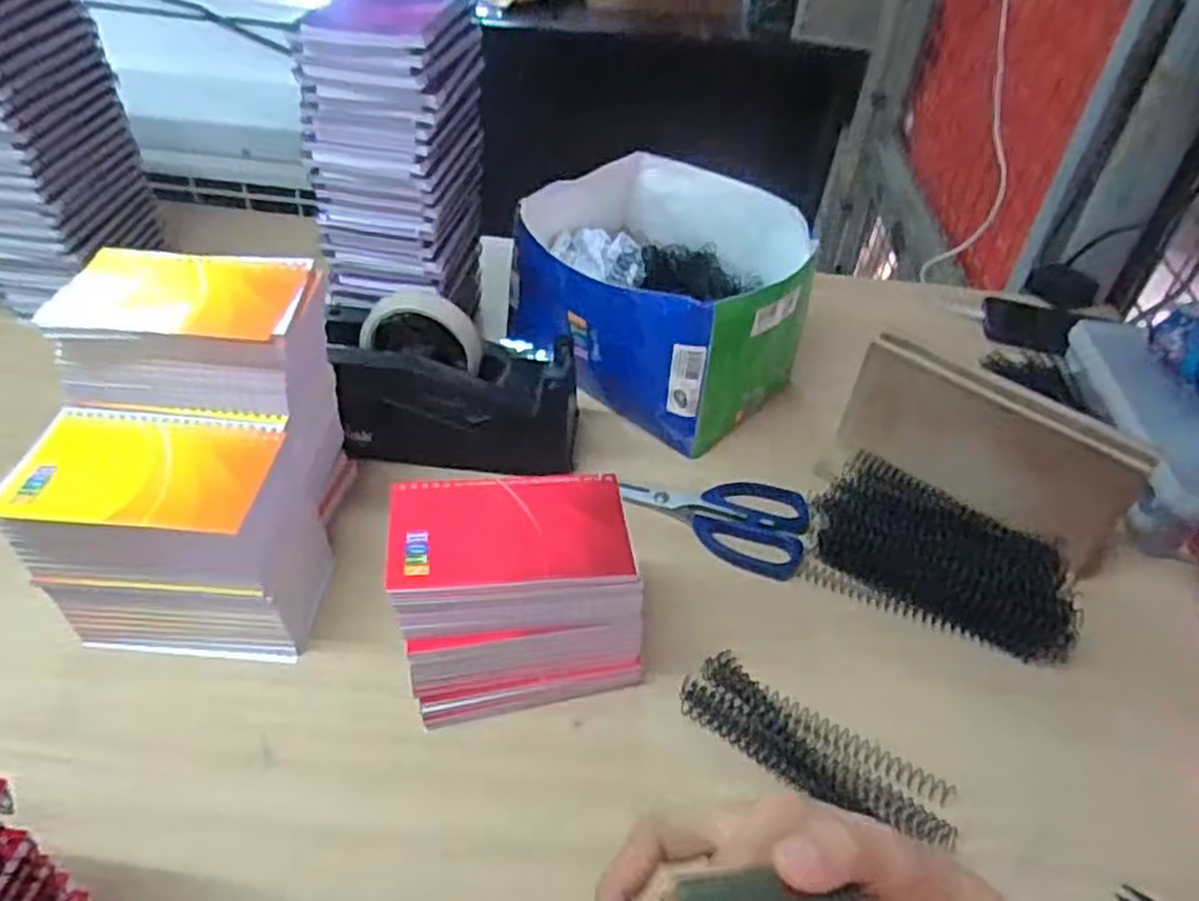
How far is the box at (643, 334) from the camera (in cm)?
68.5
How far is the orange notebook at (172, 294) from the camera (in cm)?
48.2
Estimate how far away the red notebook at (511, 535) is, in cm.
43.8
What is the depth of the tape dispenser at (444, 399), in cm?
59.4
